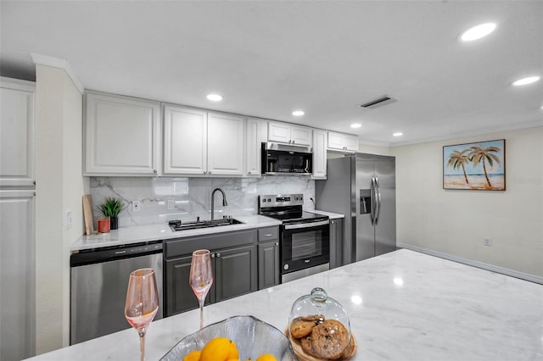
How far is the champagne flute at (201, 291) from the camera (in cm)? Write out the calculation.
Edge pixels: (201, 249), (201, 328)
Real span ≈ 26.5 cm
Span in the image = 328 - 249 = 79 px
Focal length ≈ 230 px
Depth = focal length * real span / span in the image = 230 * 26.5 / 79 = 77.2 cm
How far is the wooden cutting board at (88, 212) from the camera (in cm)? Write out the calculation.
Edge pixels: (86, 194), (90, 234)
Real span ≈ 37.4 cm
Span in the image = sqrt((90 - 86)^2 + (234 - 194)^2) = 40 px
Depth = focal length * real span / span in the image = 230 * 37.4 / 40 = 215.1 cm
